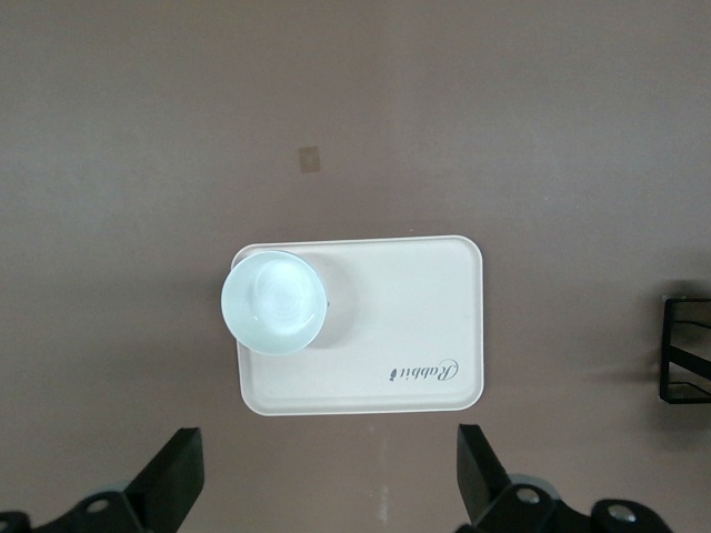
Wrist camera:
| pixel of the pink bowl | no pink bowl in view |
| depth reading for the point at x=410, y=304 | 21.0 inches |
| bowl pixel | x=274, y=301 |
